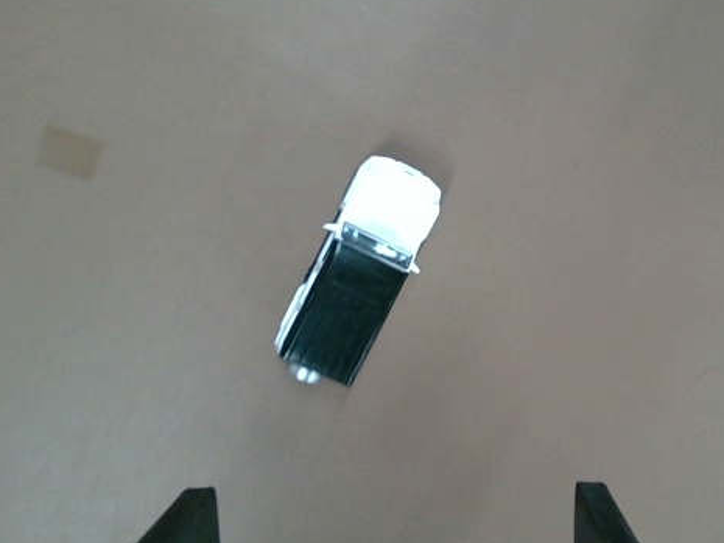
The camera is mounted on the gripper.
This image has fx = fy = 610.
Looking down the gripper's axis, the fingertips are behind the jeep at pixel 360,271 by 6.6 in.
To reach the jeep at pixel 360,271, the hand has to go left.
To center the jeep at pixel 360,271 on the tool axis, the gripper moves 1.2 in to the left and 1.8 in up.
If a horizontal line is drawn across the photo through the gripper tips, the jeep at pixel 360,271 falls above it.
